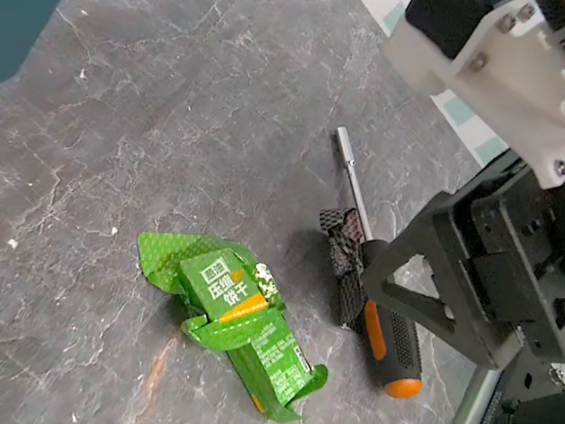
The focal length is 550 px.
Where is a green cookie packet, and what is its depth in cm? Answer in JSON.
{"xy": [209, 271], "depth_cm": 27.8}
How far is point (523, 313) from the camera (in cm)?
20.9
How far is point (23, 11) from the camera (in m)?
0.175
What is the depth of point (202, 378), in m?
0.277
